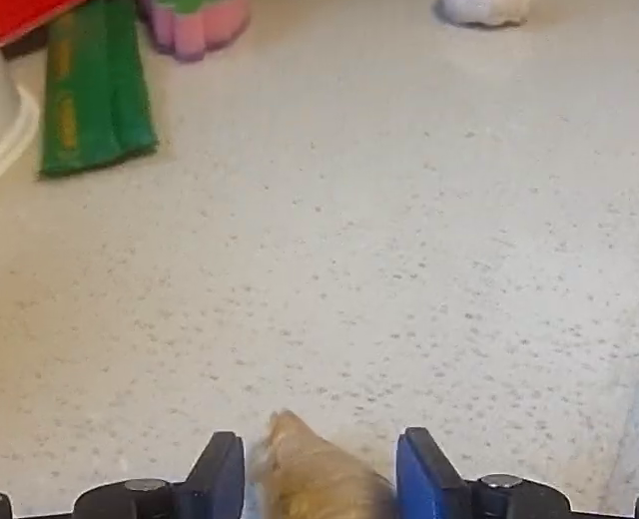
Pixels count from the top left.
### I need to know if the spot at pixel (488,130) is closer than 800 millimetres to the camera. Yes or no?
Yes

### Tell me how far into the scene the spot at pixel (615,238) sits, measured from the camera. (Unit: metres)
About 0.285 metres

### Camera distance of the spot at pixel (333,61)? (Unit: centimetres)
About 40.6 centimetres

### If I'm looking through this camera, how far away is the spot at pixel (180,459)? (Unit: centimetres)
About 22.2 centimetres

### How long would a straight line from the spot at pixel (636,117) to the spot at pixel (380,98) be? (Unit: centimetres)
About 13.0 centimetres

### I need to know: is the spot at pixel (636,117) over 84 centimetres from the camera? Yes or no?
No

